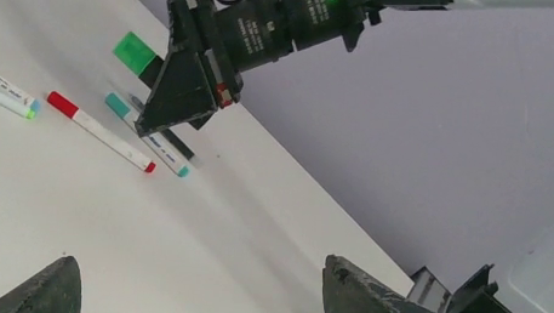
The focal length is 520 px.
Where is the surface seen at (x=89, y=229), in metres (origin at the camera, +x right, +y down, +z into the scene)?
(-0.149, 0.058, 0.395)

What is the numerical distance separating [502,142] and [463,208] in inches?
3.92

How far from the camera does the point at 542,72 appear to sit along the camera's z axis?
70.3 centimetres

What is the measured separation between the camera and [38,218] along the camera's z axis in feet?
1.206

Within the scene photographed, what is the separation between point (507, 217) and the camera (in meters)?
0.736

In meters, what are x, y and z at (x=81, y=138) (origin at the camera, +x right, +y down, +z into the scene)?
(-0.185, -0.017, 0.477)

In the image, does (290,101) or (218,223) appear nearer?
(218,223)

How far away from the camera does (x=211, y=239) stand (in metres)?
0.495

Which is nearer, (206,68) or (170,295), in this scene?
(170,295)

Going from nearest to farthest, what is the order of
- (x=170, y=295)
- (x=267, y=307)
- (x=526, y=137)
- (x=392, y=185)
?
(x=170, y=295)
(x=267, y=307)
(x=526, y=137)
(x=392, y=185)

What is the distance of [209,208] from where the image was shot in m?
0.532

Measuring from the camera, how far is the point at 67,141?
460 mm

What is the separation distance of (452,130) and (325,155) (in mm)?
180

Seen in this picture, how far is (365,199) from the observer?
2.631ft

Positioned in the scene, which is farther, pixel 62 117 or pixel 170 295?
pixel 62 117

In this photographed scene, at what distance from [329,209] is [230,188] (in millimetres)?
187

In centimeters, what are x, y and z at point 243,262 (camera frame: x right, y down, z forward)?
(-3.4, 10.4, 50.0)

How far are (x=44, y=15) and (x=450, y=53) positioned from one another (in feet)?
1.711

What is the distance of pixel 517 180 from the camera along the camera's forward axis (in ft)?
2.384

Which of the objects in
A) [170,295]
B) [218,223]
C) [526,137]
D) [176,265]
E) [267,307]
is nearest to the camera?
[170,295]

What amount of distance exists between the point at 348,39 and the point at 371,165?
0.359 meters

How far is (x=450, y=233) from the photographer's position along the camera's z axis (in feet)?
2.507

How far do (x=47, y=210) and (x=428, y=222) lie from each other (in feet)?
1.826
